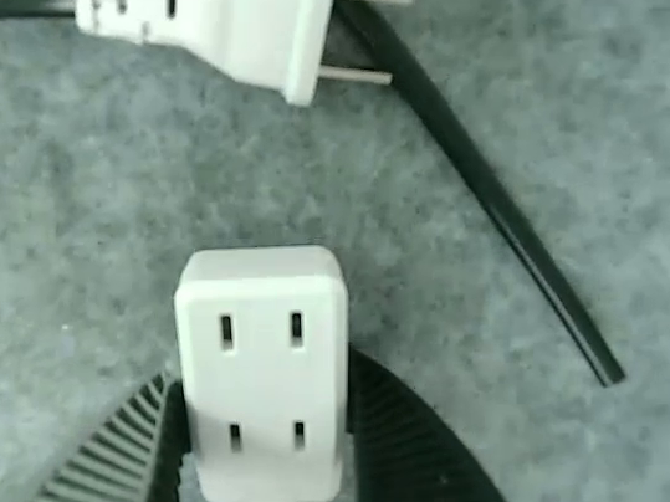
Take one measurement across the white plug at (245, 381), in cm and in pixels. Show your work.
Actual span ≈ 2.9 cm
Edge pixels: (183, 381), (346, 381)
Span in pixels = 346 − 183 = 163 px
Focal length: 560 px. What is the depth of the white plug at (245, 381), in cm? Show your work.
Depth = focal length × actual span ÷ span in pixels = 560 × 2.9 ÷ 163 = 10.0 cm
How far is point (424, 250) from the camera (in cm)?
11.6
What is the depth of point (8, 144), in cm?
10.4
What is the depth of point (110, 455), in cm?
8.9
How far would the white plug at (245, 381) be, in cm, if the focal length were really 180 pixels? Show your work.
Depth = focal length × actual span ÷ span in pixels = 180 × 2.9 ÷ 163 = 3.2 cm
